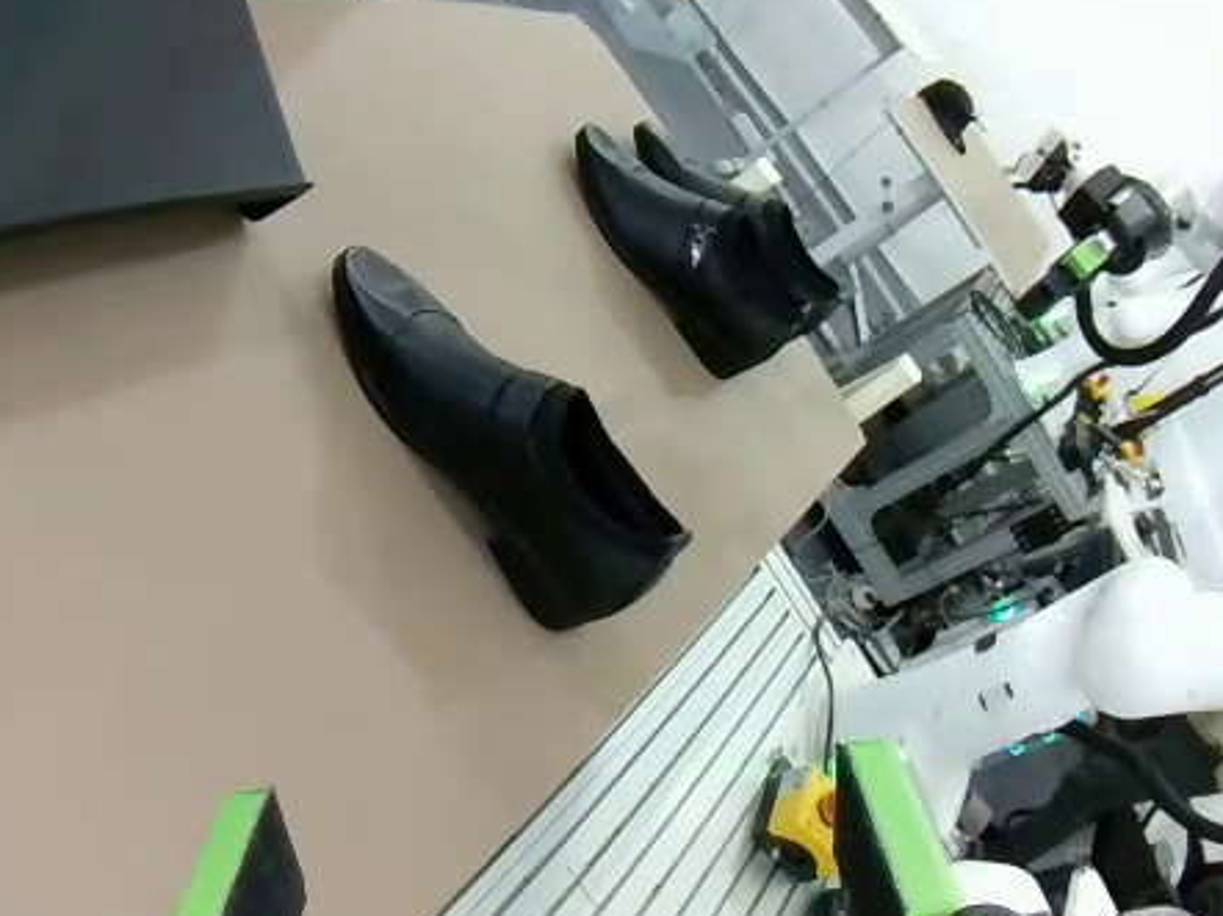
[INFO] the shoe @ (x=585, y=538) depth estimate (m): 0.56
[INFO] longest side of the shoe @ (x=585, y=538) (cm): 27
